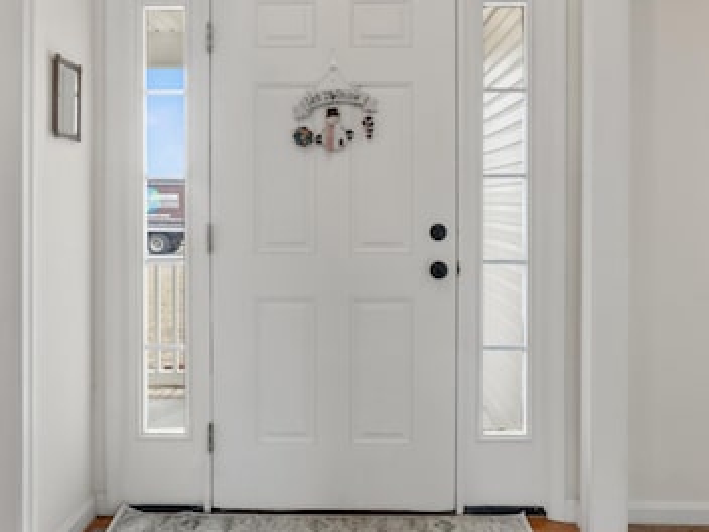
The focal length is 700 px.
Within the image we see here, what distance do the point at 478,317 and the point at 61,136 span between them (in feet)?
5.40

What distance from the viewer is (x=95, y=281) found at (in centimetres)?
268

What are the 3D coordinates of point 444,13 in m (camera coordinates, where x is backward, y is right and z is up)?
(-2.62, 0.34, 0.97)

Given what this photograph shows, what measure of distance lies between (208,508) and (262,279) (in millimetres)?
898

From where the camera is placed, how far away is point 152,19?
2.67m

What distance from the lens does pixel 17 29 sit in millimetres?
2018

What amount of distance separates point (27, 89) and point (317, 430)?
5.23 ft

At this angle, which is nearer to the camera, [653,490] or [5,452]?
[5,452]

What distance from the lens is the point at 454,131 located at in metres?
2.66

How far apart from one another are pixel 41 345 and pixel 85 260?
1.51 feet

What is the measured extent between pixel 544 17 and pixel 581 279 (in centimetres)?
100

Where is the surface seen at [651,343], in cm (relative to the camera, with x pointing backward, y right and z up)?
(-272, 112, -29)

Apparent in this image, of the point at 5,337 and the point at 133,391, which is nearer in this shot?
the point at 5,337

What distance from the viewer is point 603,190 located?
8.28 feet

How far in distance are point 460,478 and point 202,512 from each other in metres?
0.99

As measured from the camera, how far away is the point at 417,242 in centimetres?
270

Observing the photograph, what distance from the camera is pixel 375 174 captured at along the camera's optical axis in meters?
2.68

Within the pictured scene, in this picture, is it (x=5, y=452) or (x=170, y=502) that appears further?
(x=170, y=502)

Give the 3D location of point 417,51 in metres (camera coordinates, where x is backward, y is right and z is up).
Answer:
(-2.64, 0.24, 0.82)

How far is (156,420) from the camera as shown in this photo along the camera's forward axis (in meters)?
2.79

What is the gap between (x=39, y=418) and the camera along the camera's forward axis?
2.23 meters
